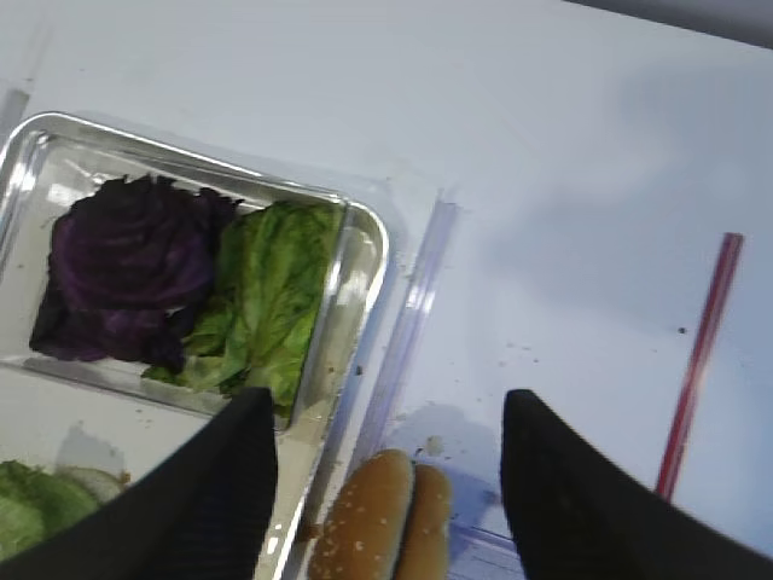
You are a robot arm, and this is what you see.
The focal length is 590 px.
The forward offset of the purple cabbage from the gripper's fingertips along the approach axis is 21.2 centimetres.
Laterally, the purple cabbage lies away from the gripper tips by 13.9 centimetres to the left.
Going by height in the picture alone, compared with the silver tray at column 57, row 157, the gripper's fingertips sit lower.
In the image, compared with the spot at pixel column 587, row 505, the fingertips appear higher.
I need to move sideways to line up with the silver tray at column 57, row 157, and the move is 22.0 centimetres to the left.
